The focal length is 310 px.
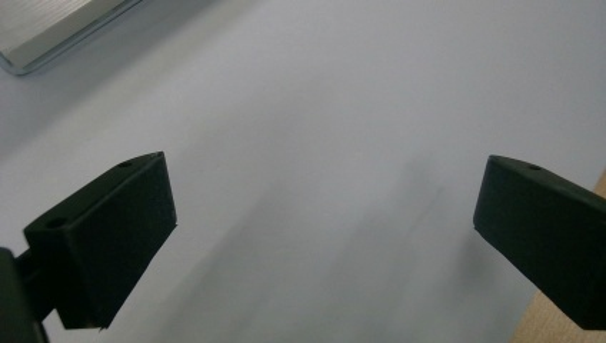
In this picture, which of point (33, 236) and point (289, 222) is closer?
point (33, 236)

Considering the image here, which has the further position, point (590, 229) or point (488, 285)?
point (488, 285)

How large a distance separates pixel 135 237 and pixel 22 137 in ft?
0.431

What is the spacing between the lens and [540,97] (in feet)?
0.478

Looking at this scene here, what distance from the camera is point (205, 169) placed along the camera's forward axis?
0.139m

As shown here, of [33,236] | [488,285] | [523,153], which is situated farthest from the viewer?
[523,153]

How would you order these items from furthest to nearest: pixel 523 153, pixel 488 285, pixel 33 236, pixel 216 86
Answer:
pixel 216 86, pixel 523 153, pixel 488 285, pixel 33 236

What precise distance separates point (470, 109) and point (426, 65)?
0.033 meters

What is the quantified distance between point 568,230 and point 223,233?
10.7cm

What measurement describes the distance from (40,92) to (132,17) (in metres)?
0.066

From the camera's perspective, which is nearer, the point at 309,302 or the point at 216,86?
the point at 309,302

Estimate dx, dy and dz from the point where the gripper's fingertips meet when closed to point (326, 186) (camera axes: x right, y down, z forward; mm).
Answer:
(0, 4, 20)

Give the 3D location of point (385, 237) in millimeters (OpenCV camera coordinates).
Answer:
(32, 26, 121)

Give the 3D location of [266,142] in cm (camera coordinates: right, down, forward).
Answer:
(-1.7, -1.4, 14.3)

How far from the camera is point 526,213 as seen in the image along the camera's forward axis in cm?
7.3

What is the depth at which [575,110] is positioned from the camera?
0.142 metres

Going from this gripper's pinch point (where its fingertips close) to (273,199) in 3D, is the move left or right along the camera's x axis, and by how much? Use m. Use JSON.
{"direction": "left", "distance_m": 0.022}

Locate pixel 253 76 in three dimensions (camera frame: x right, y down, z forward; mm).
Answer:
(-26, -50, 161)

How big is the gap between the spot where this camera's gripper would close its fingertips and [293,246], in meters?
0.032

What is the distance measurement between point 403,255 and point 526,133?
0.267ft

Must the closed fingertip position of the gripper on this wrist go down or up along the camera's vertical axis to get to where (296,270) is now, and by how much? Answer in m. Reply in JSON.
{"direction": "down", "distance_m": 0.035}

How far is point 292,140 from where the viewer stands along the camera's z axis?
143 mm

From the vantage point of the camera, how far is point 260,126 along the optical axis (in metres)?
0.147

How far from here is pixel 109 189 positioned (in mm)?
68

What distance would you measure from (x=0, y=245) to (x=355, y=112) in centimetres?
16.3

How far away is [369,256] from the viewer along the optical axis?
11.8 centimetres

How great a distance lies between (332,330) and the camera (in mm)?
107
